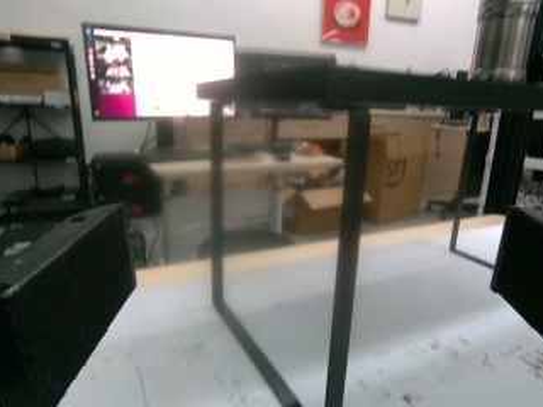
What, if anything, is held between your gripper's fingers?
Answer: Nothing appears to be held
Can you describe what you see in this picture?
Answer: A black metal-framed stand sits on a white work surface between two dark gripper fingers, with a lit monitor, a desk, cardboard boxes and shelving in the room behind it.
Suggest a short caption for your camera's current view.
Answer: Black-framed stand in a cluttered workroom
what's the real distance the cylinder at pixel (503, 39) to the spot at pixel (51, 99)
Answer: 9.0 feet
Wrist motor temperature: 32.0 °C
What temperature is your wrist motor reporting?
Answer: My wrist motor is reporting 32.0 °C.
